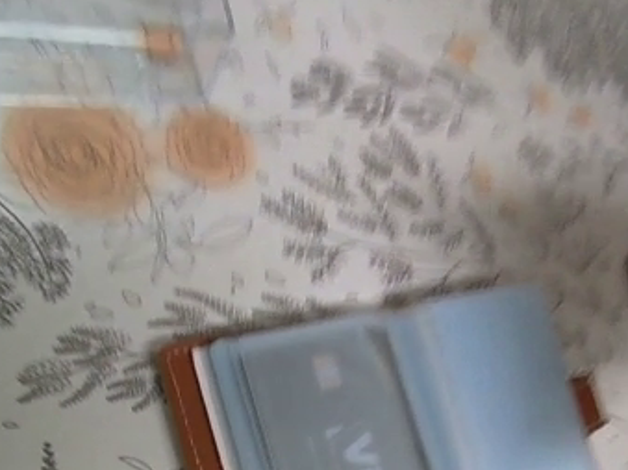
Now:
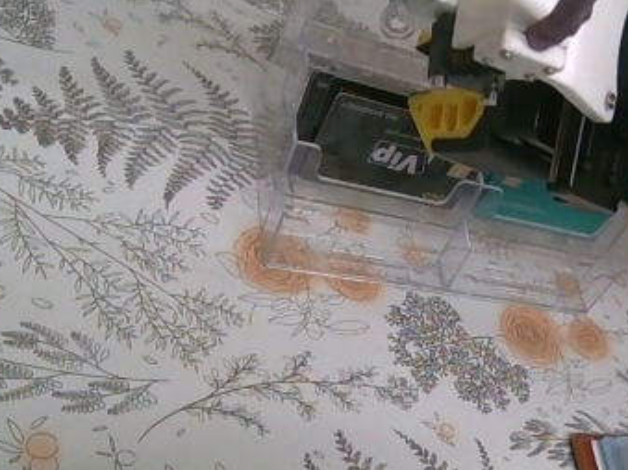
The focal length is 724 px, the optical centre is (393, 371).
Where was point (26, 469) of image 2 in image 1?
out of view
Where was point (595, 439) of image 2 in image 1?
[201, 347]
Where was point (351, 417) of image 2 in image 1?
out of view
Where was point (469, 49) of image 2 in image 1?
out of view
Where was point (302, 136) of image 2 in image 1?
out of view
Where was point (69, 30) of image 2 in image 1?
out of view
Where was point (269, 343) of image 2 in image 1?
out of view
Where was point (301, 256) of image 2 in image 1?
out of view
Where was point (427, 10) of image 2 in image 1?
out of view
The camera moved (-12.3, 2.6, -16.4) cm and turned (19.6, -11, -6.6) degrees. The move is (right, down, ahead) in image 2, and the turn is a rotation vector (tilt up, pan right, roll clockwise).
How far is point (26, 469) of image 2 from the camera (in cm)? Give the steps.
Match in image 1: out of view, so can't triangulate
Depth by eye ≈ 25.5 cm
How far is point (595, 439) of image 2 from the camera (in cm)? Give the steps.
Match in image 1: (201, 347)
Lens distortion: small
With the camera's turn undone = (201, 347) rotated by (-19.6, 11, 6.6) degrees = (330, 584)
Disparity in x = 330 - 595 = -265 px
Pixels from centre = 330 - 393 = -63 px
Depth = (focal length · move right - pixels from centre · move ahead) / disparity = (724 · (-12.3) - (-63) · (-16.4)) / (-265) = (-8905.2 - 1033.2) / (-265) = -9938.4 / (-265) = 37.5 cm
